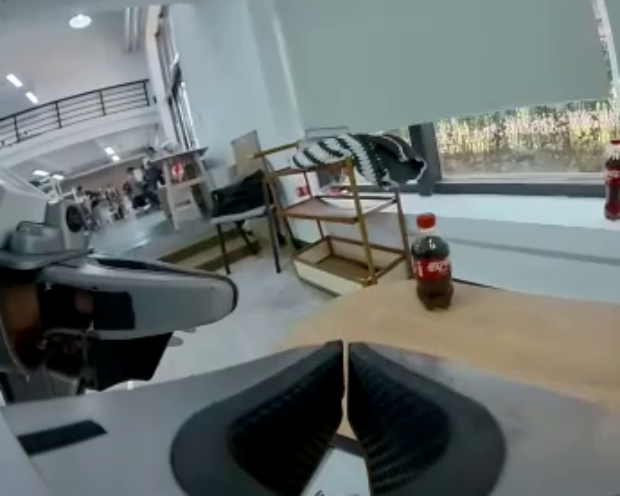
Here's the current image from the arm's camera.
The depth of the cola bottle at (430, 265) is 0.39 meters.
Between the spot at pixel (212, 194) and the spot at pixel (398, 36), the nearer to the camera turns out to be the spot at pixel (398, 36).
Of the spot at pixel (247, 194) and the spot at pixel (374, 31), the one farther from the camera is the spot at pixel (247, 194).
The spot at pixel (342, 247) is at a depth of 1.68 meters.
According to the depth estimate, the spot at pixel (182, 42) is 2.75 meters from the camera.
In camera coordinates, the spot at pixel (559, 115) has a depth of 0.70 meters.
